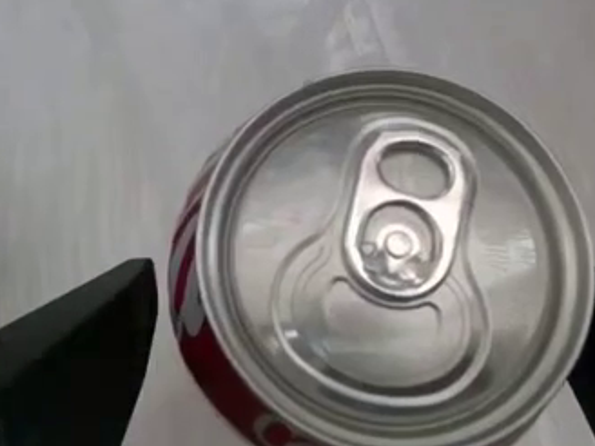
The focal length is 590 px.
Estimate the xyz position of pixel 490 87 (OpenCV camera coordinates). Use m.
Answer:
(0.079, -0.055, 0.236)

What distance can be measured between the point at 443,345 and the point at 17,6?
236mm

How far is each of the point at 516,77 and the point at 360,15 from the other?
0.229 feet

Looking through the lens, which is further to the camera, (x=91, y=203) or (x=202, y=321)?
(x=91, y=203)

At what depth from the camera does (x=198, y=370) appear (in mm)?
88

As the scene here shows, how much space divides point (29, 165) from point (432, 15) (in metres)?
0.175

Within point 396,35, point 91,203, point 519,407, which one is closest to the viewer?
point 519,407

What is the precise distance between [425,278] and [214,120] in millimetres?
160

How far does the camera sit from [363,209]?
0.084 metres

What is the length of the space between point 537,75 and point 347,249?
19.3 cm

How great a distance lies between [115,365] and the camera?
0.283ft

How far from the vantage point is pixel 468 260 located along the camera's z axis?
8.7 centimetres

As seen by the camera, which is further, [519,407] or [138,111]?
[138,111]

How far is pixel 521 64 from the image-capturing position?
24.0 centimetres

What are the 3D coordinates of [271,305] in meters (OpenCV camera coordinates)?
(-0.004, 0.011, 0.081)

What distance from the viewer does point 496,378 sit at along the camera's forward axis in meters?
0.081

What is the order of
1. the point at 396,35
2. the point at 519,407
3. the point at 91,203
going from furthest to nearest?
the point at 396,35, the point at 91,203, the point at 519,407

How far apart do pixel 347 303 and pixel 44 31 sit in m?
0.212

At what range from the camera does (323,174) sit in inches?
3.39

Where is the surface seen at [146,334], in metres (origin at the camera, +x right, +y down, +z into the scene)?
(-0.025, 0.018, 0.099)

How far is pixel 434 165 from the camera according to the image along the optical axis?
0.090 m

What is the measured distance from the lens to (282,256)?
0.083 meters

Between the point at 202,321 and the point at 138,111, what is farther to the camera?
the point at 138,111
